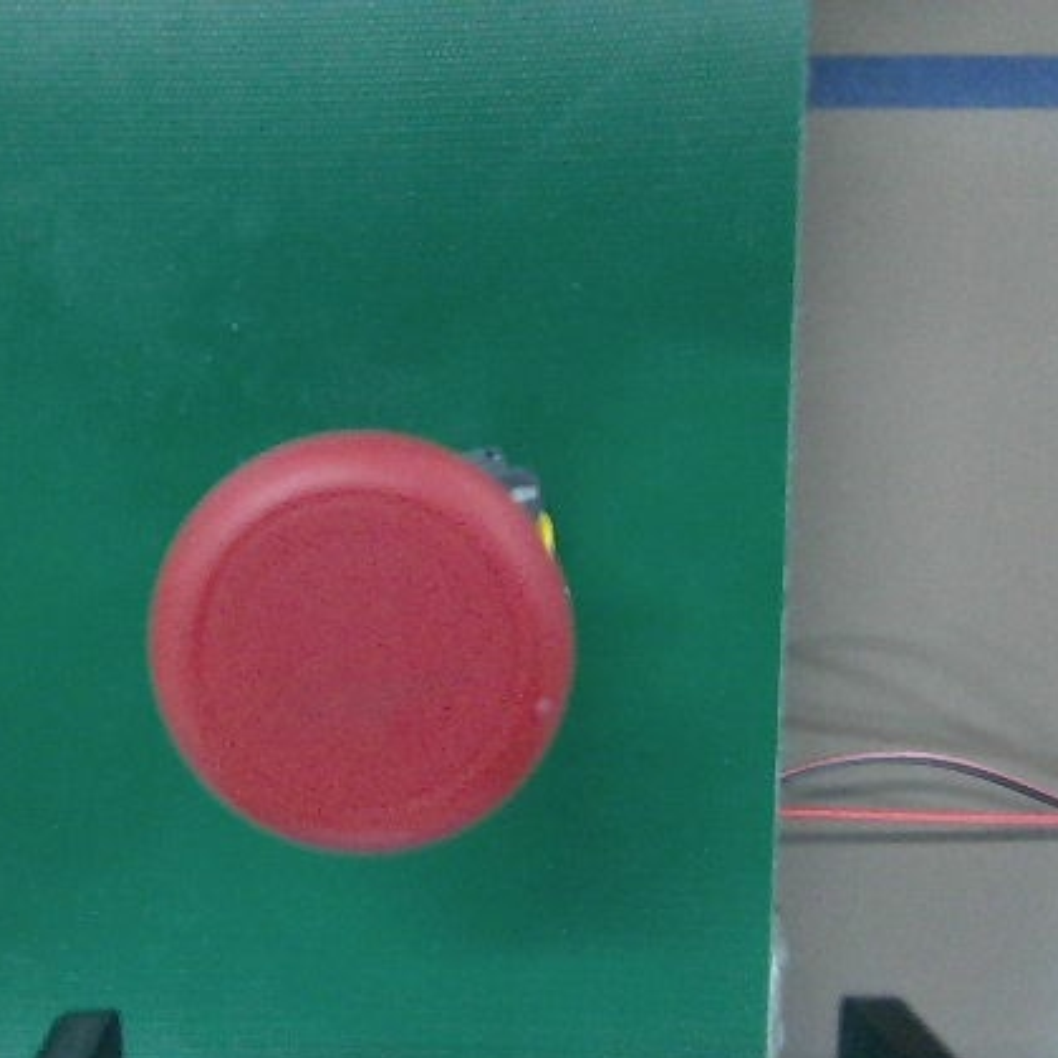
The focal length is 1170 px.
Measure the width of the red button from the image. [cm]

approx. 5.0 cm

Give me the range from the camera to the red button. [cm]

approx. 13.3 cm

